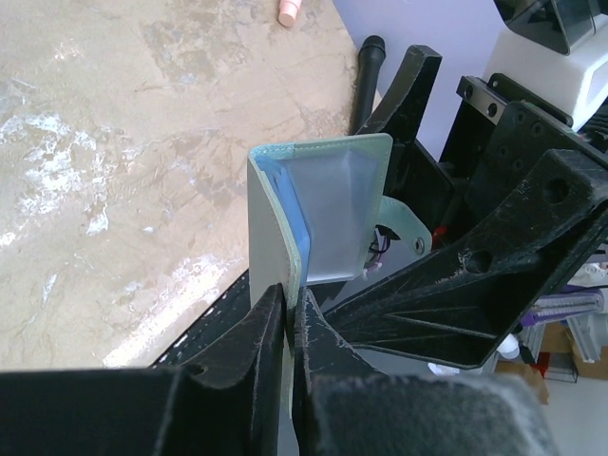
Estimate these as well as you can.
Out of the spot at (487, 355) and the card holder at (328, 213), which is closer in?
[a] the card holder at (328, 213) [b] the spot at (487, 355)

b

Of the spot at (562, 256) and the spot at (379, 70), which sits deeper in the scene?
[a] the spot at (379, 70) [b] the spot at (562, 256)

a

I'd like the distance from the camera to the spot at (10, 287).
[a] 30 cm [b] 14 cm

a

the depth at the spot at (319, 228)?
[a] 21 cm [b] 15 cm

a

Checking: how far is the spot at (106, 186) from my camera right now?
[a] 60 cm [b] 36 cm [c] 100 cm [d] 166 cm

b

camera to the spot at (554, 247) distance pls
[a] 8 cm [b] 19 cm [c] 12 cm

c

Could you work out the distance between the spot at (106, 186) and the card holder at (328, 213)?
[a] 27 cm [b] 102 cm [c] 52 cm [d] 200 cm

a

